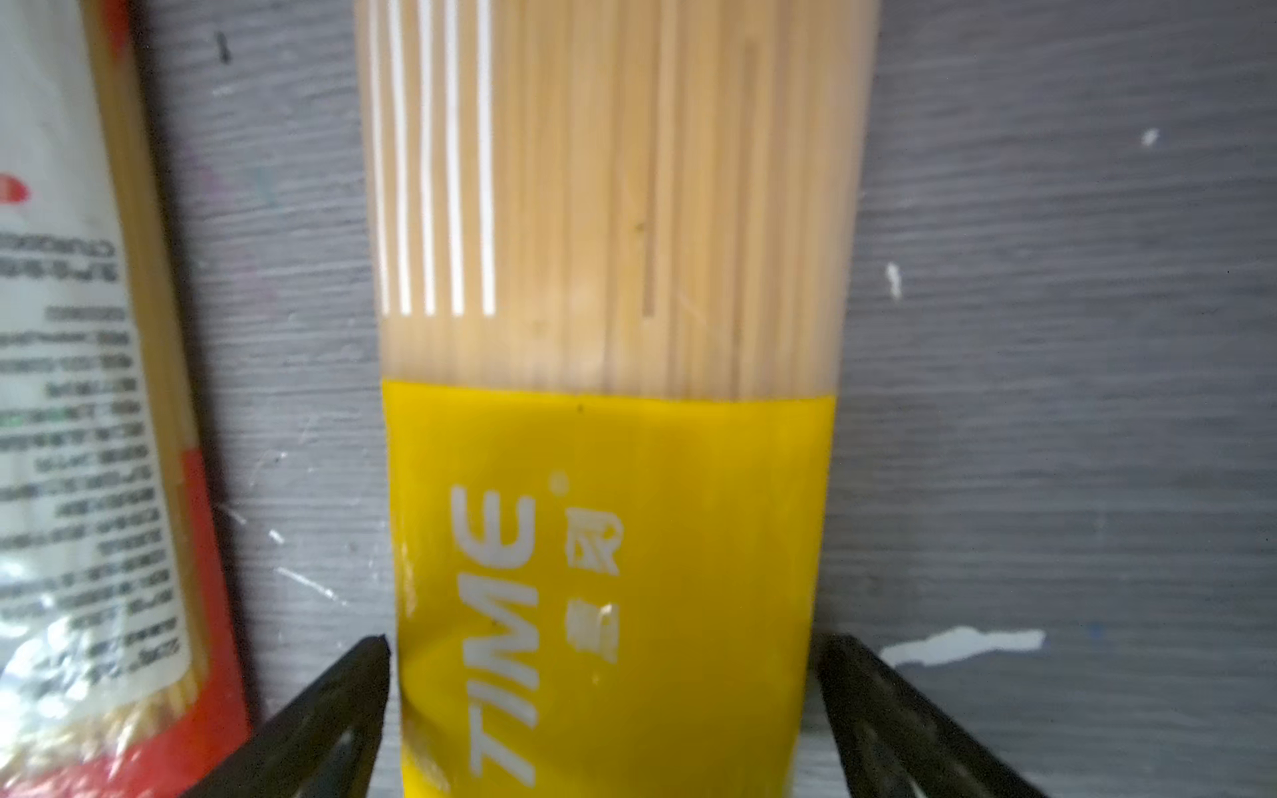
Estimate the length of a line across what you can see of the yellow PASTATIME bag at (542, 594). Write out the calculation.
Actual size ≈ 7.3 cm
Opposite edges: (397, 589), (811, 604)
Apparent size = √((811 − 397)² + (604 − 589)²) = 414 px
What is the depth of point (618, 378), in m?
0.07
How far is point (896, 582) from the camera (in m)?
0.09
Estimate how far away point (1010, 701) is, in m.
0.09
